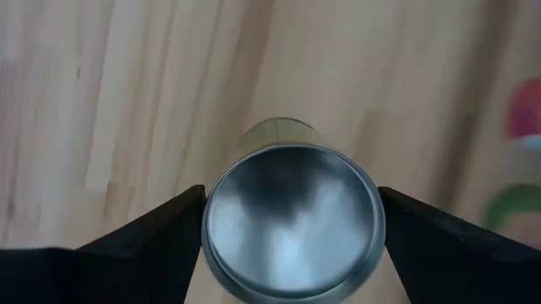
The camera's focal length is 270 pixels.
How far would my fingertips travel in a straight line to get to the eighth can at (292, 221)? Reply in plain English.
The eighth can at (292, 221) sits 0.01 metres from the gripper's fingertips.
